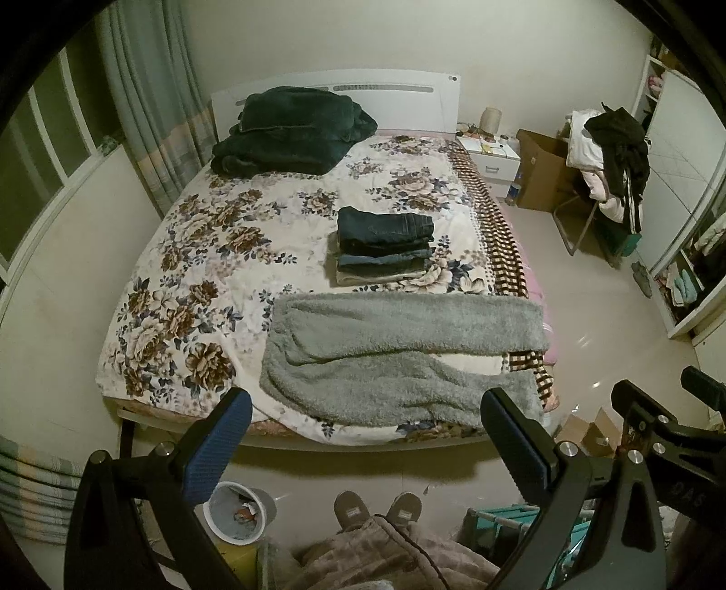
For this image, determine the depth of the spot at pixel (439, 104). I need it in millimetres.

That's 1547 mm.

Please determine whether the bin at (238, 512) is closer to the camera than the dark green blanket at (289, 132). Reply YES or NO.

YES

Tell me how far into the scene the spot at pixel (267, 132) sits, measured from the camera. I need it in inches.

It's about 49.8 in away.

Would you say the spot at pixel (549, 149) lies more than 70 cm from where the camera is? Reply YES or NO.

YES

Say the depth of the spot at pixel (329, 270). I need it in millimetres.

924 mm.

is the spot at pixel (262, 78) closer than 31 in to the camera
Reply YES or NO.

NO

